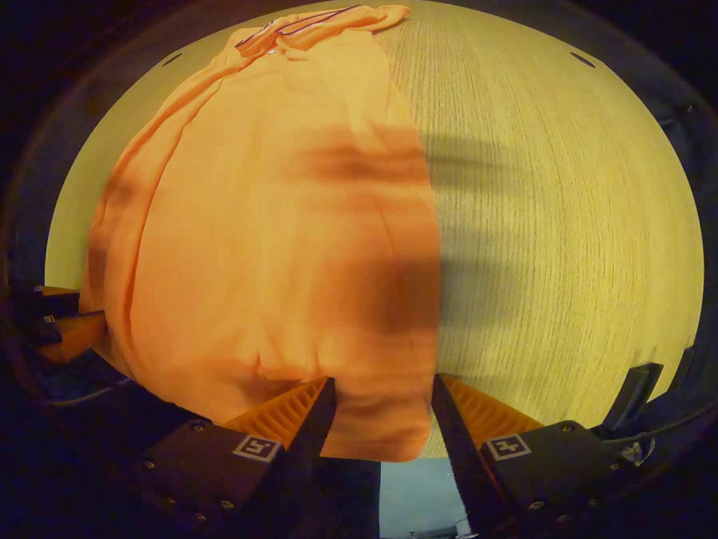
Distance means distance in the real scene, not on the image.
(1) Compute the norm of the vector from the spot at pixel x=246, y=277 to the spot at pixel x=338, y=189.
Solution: 7.3 centimeters
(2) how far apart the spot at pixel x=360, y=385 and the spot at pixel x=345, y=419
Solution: 2.9 centimeters
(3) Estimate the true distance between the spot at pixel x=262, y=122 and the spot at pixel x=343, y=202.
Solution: 9.3 centimeters
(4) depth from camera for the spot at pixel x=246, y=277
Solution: 13.2 centimeters
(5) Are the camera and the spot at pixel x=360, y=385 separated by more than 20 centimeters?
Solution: no
